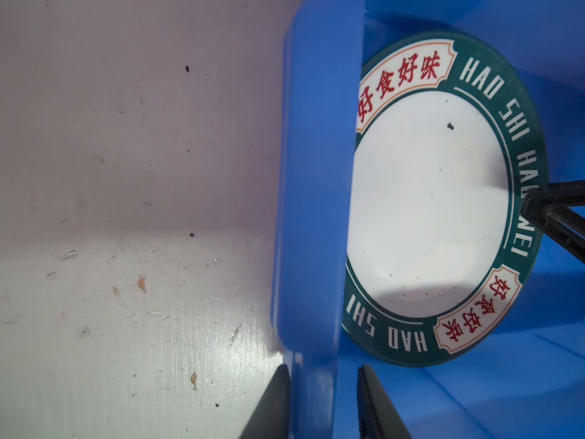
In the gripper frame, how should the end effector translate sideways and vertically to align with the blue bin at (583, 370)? right 19.7 cm; down 9.0 cm
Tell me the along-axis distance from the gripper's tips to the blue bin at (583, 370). 7.0 cm
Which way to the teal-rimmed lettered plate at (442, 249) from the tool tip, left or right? right
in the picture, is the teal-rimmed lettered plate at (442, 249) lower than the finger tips no
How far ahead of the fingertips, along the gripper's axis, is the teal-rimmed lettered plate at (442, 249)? 10.6 cm
